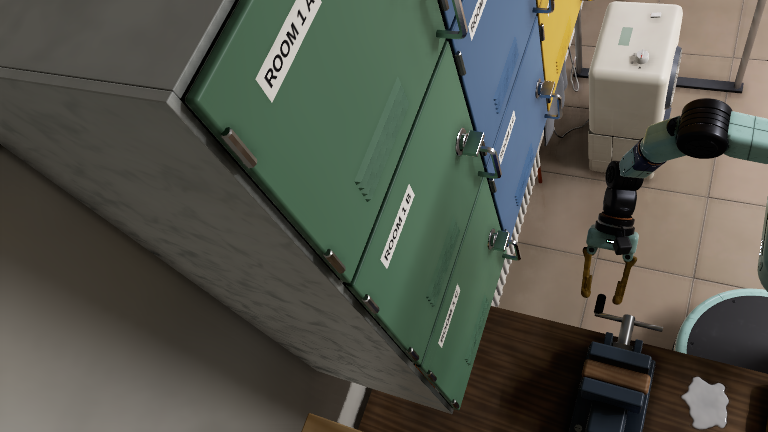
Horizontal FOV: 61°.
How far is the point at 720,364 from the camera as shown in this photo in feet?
3.874

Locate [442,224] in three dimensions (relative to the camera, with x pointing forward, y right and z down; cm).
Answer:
(77.6, 6.9, 1.0)

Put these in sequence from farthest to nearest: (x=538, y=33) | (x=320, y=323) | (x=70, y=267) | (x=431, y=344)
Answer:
(x=538, y=33), (x=431, y=344), (x=320, y=323), (x=70, y=267)

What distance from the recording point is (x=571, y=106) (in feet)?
8.318

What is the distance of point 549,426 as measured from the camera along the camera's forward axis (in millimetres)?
1212

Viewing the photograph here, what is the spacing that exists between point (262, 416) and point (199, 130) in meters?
0.720

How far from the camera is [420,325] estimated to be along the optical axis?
771 mm

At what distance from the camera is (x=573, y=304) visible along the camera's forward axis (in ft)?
7.141

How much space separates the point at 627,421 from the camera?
116.5 centimetres

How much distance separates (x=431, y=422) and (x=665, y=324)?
112.5cm

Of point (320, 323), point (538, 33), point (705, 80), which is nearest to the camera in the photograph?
point (320, 323)

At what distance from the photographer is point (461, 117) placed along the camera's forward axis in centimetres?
76.6

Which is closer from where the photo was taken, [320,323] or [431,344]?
[320,323]

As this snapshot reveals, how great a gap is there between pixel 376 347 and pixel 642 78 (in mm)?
1439

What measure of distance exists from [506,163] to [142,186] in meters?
0.634

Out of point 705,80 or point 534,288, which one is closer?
point 534,288

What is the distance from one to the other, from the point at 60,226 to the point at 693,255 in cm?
202.7

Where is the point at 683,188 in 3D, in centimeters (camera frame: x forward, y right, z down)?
(225.7, 103.4, -9.5)

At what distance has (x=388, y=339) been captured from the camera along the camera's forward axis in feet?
2.342

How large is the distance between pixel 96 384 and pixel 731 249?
2.026 meters

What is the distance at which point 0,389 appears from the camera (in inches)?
22.60

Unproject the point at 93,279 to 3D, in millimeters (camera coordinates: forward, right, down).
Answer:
(646, -287, 63)

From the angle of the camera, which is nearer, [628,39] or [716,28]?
[628,39]
